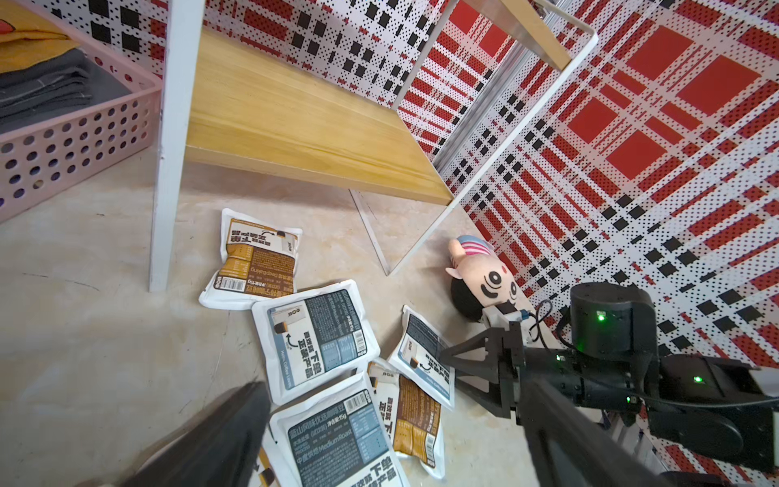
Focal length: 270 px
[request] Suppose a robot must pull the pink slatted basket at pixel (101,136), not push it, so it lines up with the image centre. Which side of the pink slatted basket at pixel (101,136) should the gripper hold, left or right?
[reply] Right
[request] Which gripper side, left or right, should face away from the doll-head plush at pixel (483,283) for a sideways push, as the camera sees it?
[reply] Left
